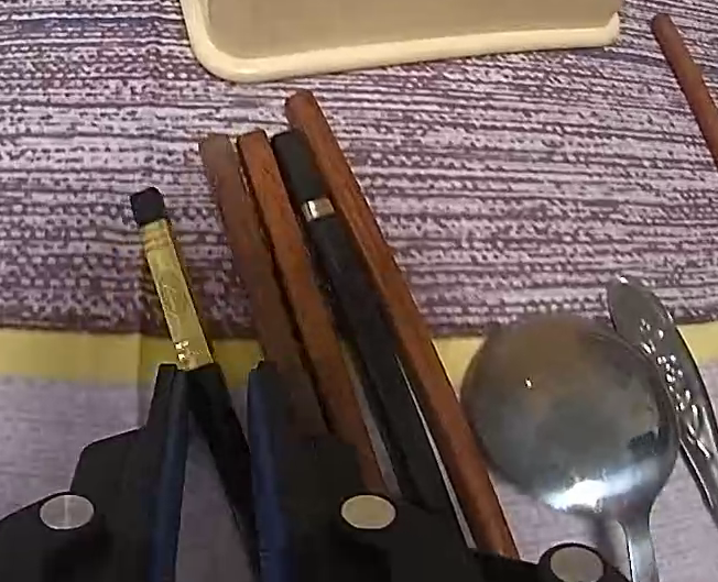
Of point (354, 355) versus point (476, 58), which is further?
point (476, 58)

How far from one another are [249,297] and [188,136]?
0.043 metres

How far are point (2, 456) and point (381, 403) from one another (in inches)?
2.97

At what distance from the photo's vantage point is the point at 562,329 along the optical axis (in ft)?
0.481

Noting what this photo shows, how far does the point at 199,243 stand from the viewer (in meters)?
0.142

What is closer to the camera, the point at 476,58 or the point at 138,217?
the point at 138,217

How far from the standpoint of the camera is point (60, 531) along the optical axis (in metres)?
0.073

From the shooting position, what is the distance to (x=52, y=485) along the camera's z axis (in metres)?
0.116

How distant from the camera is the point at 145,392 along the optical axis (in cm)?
12.7

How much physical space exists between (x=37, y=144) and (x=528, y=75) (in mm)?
131

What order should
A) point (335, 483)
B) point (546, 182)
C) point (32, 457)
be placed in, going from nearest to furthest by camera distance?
point (335, 483) → point (32, 457) → point (546, 182)

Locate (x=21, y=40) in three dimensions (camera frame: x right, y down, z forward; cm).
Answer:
(-8.7, -6.5, 15.2)

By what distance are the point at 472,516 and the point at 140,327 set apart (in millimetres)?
77

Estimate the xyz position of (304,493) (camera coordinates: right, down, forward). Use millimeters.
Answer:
(-6, 27, 87)

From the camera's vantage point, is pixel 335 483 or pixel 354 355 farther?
pixel 354 355

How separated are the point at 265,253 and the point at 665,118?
0.130m

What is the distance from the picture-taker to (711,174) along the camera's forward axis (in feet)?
0.596

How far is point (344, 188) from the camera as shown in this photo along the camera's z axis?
14.8 centimetres

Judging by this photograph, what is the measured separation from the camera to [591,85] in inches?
7.24

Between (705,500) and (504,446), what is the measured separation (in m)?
0.060

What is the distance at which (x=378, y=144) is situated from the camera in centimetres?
16.0

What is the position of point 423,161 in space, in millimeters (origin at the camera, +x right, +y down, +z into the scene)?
(16, -31, 161)

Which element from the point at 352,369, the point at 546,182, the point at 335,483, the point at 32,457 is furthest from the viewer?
the point at 546,182
